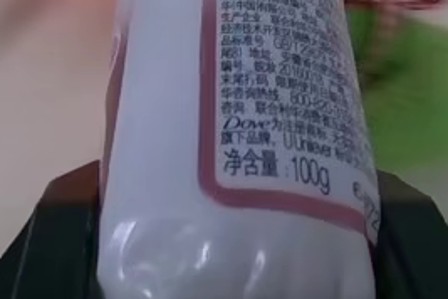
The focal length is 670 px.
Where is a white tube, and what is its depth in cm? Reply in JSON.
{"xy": [239, 229], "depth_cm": 6.2}
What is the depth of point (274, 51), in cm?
7.4
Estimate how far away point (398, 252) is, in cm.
6.7
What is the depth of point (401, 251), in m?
0.067
